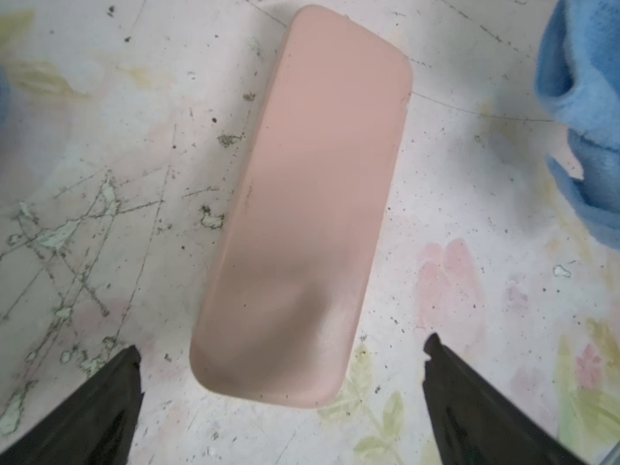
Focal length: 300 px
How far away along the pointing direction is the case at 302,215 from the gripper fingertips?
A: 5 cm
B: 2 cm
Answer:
A
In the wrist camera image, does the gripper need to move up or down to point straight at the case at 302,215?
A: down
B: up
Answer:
B
